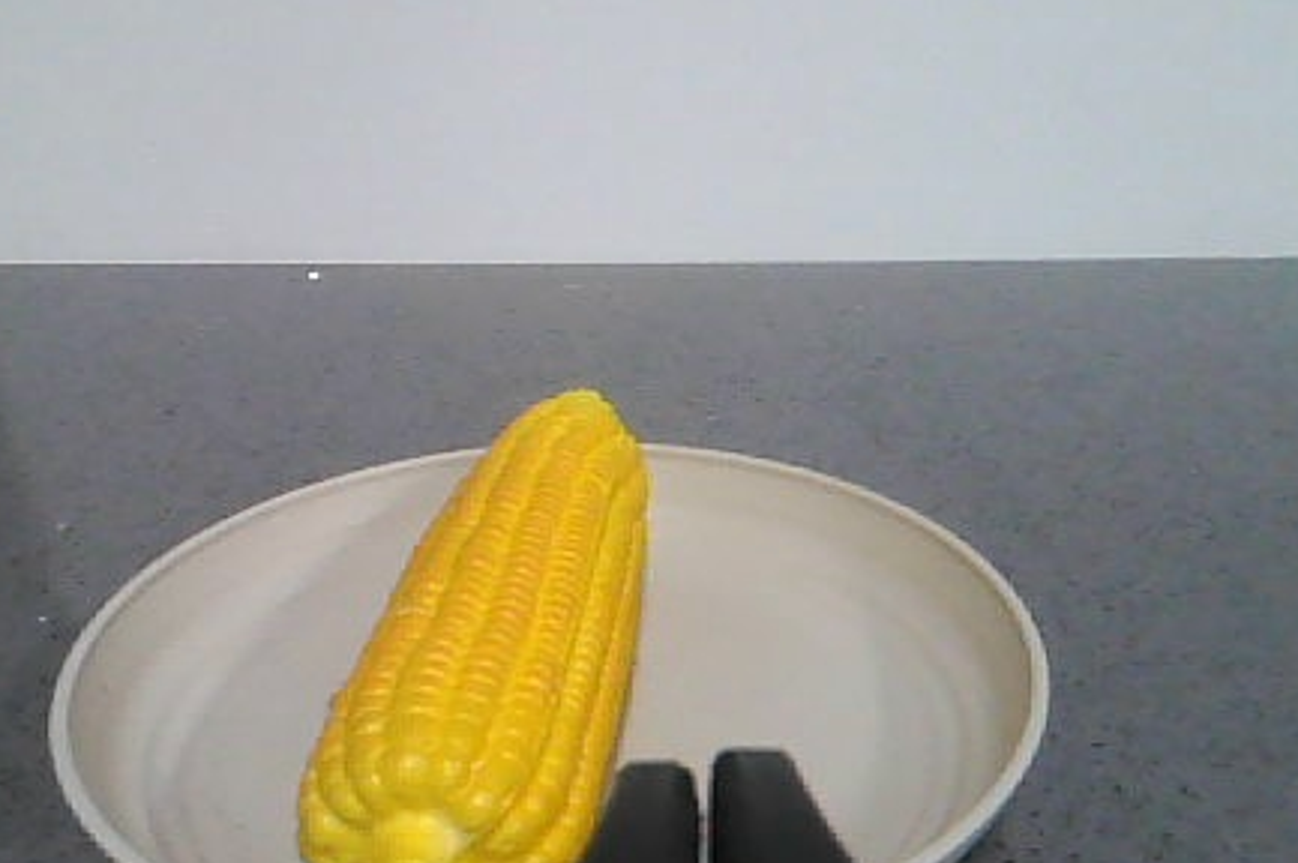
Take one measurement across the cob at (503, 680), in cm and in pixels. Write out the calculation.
Actual span ≈ 4.8 cm
Endpoints: (382, 615), (615, 740)
Span in the image = √((615 - 382)² + (740 - 615)²) = 264 px
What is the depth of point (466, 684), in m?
0.244
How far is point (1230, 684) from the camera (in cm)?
32.1
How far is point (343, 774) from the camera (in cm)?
23.5
